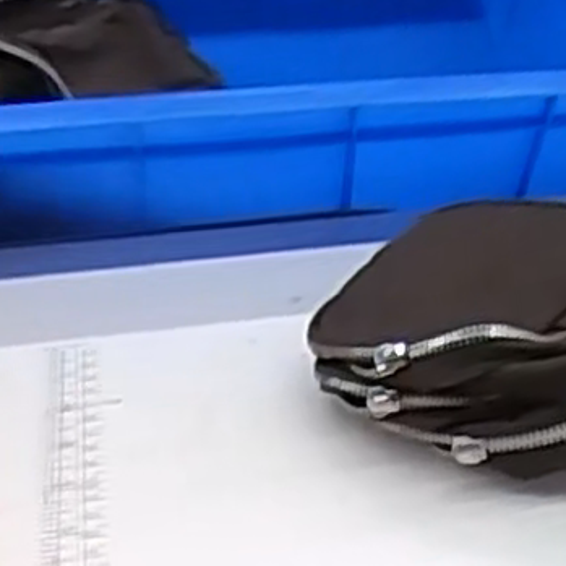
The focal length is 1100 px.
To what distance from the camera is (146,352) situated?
1.640 ft

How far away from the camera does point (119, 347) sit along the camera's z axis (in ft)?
1.654

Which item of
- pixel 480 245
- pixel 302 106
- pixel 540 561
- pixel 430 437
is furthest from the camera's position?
pixel 302 106

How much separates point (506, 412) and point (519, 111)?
9.51 inches

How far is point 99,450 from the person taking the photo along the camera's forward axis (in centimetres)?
44.2

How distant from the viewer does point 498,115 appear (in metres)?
0.594

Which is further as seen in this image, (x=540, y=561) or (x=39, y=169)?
(x=39, y=169)

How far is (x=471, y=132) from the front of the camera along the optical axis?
60.1 cm

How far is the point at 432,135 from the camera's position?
60.0cm

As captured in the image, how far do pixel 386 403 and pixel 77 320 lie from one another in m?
0.205

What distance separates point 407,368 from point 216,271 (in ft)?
0.601

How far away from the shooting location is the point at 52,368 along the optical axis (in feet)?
1.598

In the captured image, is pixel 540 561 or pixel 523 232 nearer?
pixel 540 561

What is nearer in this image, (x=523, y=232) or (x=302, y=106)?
(x=523, y=232)

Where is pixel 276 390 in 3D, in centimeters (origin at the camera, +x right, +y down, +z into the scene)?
(-0.2, 4.4, 46.2)

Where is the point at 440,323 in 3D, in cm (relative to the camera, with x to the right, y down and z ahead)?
(6.0, 1.6, 42.1)

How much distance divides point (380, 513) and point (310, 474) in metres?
0.033

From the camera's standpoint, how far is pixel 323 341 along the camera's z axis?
0.455 meters

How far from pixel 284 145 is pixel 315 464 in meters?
0.212

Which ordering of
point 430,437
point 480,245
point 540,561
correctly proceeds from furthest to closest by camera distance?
point 480,245 → point 430,437 → point 540,561

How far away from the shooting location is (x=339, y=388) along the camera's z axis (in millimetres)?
440

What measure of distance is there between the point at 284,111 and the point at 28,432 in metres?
0.209

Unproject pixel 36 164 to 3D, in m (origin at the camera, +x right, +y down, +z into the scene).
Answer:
(-0.125, -0.061, 0.569)
